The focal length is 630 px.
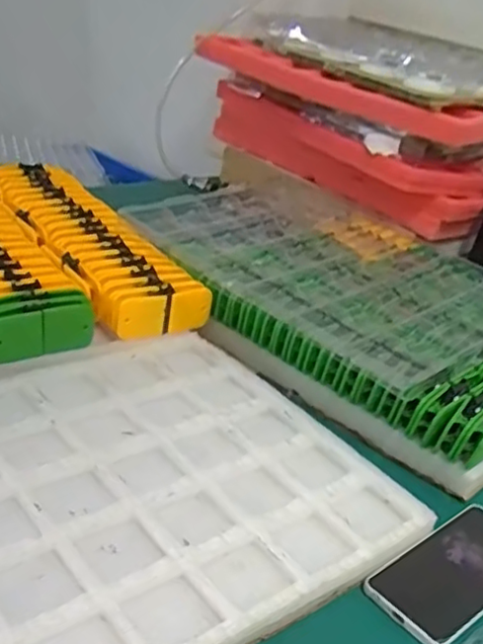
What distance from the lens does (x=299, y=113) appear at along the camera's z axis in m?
1.128

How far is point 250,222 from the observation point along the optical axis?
0.885m

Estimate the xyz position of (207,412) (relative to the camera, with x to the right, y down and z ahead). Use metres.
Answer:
(-0.033, 0.091, 0.609)

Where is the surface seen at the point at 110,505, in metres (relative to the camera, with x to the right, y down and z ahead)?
(-0.104, 0.144, 0.475)

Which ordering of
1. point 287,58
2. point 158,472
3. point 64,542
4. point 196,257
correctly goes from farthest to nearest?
point 287,58, point 196,257, point 158,472, point 64,542

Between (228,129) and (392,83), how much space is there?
0.315m

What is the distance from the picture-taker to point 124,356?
0.681 metres

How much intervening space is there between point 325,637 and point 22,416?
12.84 inches

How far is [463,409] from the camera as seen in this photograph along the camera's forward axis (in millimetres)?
600

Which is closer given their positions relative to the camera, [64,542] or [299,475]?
[64,542]

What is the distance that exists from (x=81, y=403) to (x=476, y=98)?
0.734 m

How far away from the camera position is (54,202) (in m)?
0.879

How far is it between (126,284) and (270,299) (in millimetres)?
157

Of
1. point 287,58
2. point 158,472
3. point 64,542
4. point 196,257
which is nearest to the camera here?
point 64,542

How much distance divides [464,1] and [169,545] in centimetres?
120.9

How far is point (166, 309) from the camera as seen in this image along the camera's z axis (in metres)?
0.720

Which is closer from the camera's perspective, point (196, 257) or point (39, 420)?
point (39, 420)

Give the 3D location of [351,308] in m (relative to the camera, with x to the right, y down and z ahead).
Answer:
(0.120, -0.005, 0.739)

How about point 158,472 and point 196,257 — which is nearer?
point 158,472

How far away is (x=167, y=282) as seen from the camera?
73.3cm

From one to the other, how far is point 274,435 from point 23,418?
231mm

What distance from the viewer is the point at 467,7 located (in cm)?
134.3

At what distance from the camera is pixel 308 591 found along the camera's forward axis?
0.426 metres
